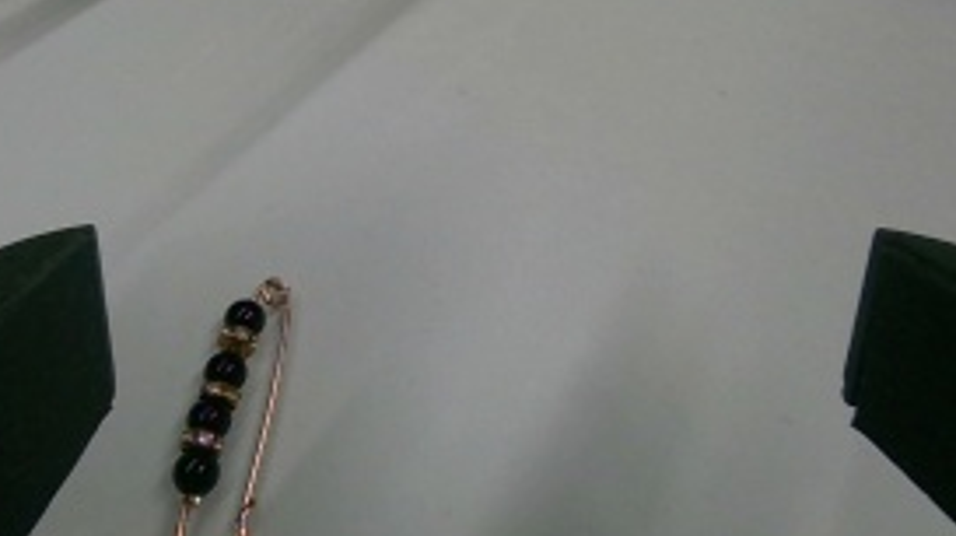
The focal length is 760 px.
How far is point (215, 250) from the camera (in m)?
0.160
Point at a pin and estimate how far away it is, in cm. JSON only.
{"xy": [194, 471], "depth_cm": 12.6}
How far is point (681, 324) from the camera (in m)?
0.158
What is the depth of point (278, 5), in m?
0.210
